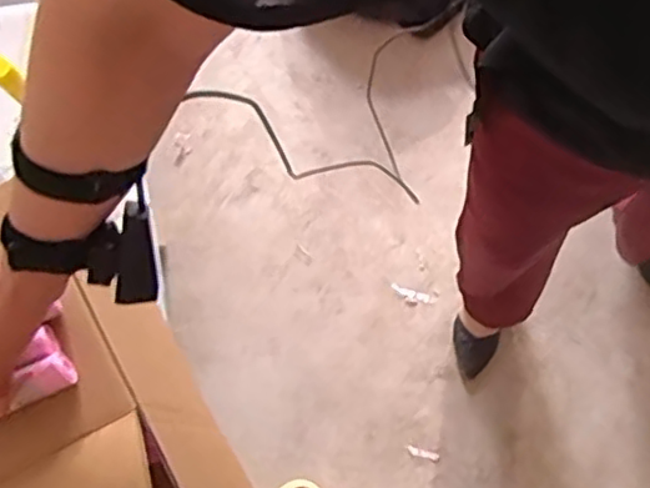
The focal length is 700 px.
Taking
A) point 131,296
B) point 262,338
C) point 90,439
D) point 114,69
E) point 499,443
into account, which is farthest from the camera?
point 262,338

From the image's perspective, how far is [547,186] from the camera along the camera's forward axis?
2.208 feet

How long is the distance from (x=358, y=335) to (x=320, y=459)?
0.269 metres

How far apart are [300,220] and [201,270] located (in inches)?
9.12

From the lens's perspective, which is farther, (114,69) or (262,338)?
(262,338)

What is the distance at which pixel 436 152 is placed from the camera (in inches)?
61.29

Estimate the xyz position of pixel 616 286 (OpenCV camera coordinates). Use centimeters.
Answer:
(61.0, 8.6, 138.7)

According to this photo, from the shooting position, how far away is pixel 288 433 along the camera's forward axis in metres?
1.392

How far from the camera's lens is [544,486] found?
4.175ft

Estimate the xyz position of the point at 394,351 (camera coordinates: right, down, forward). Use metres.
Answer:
(0.146, 0.220, 1.419)

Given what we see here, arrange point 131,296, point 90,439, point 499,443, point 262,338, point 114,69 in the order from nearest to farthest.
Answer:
1. point 114,69
2. point 131,296
3. point 90,439
4. point 499,443
5. point 262,338

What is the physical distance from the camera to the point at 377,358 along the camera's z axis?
1.418 meters

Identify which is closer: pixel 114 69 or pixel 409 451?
pixel 114 69

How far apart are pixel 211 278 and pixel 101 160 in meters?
1.090

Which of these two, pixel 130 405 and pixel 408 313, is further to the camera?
pixel 408 313

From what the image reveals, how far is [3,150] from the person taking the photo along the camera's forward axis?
3.404 feet

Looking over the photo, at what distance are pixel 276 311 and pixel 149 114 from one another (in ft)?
3.544

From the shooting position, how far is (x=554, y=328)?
4.542 feet

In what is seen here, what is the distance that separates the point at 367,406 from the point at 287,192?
19.49 inches

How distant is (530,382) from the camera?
136.4 cm

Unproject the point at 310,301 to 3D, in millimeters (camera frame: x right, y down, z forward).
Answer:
(-25, 124, 1510)

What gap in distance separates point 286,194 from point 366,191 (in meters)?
0.176

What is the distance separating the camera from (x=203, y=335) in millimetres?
1496
